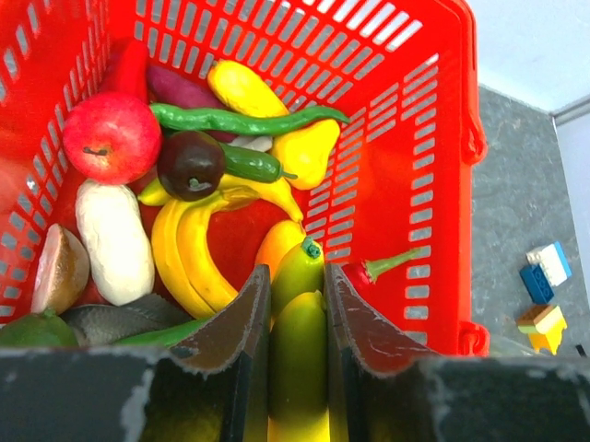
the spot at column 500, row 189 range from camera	0.706 m
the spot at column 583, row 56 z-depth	0.706 m
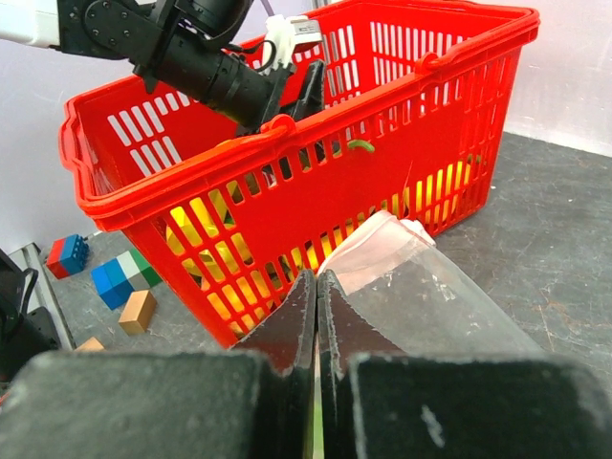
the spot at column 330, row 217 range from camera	0.394 m
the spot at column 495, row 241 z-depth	0.496 m
